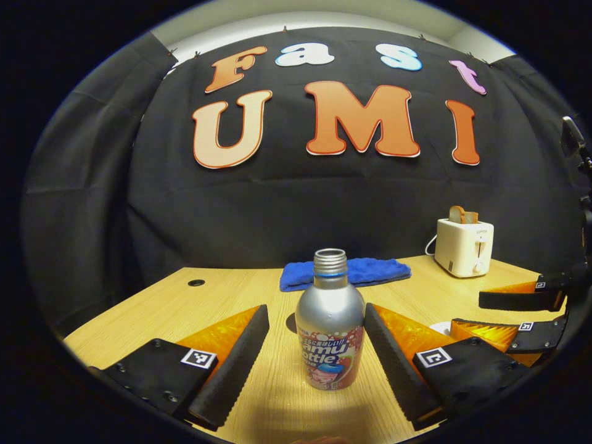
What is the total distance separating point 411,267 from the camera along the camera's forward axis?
50.8cm

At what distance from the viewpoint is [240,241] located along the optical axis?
0.60 metres

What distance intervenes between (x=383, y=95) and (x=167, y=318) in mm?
901

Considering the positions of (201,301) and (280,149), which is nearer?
(201,301)

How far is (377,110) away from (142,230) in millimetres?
936

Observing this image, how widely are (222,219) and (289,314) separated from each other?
38.7cm

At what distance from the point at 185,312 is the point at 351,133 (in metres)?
0.67

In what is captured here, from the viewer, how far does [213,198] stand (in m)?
0.58

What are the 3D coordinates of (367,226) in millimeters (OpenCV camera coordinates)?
(213, 15, 564)

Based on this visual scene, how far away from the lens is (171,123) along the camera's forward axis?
59.4cm

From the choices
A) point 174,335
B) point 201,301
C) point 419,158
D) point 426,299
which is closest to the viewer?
point 174,335

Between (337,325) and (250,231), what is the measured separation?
503mm

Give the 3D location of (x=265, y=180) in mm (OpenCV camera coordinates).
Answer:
(-89, -136, 554)

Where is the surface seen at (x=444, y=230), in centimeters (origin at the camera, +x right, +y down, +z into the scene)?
(43.6, 2.6, 46.0)

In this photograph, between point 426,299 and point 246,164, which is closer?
point 426,299

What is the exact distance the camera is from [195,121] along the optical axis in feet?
1.91

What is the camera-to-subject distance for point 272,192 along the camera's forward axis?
559 mm

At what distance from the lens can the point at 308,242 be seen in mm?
590

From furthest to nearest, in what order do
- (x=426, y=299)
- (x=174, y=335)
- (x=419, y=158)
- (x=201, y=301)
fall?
(x=419, y=158) → (x=201, y=301) → (x=426, y=299) → (x=174, y=335)

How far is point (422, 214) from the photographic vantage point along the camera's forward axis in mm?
541

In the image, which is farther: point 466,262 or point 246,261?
point 246,261

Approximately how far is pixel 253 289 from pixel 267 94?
687 millimetres

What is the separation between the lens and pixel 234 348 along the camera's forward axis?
3.27 inches
